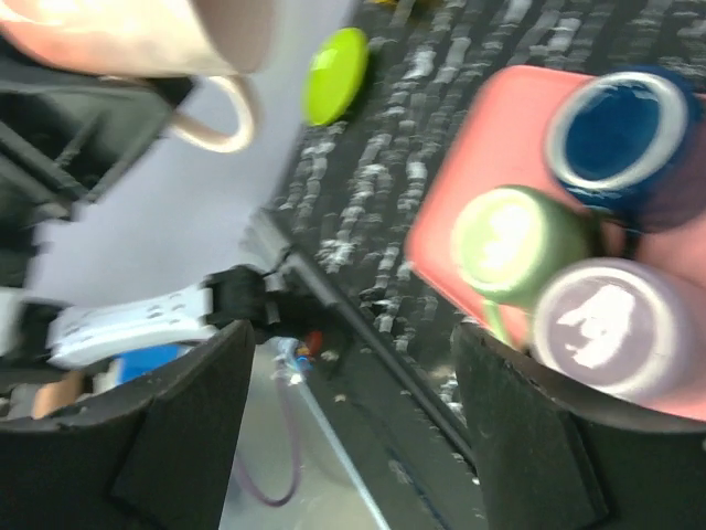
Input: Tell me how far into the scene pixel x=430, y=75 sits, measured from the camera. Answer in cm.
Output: The depth is 50.8 centimeters.
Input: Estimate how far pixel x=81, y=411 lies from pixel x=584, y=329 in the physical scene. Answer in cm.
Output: I'd say 24.5 centimeters.
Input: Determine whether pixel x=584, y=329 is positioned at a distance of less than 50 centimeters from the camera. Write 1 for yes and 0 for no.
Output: 1
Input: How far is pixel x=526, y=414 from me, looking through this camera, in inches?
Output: 3.3 inches.
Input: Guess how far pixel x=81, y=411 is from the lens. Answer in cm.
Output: Its depth is about 7.3 centimeters.
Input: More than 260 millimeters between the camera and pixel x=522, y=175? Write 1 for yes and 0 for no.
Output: 1
